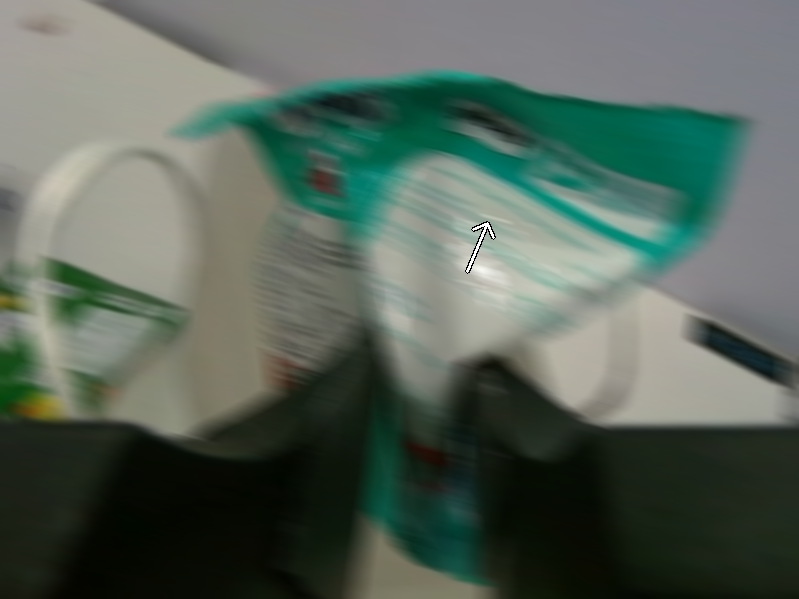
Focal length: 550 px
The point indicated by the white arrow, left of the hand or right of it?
right

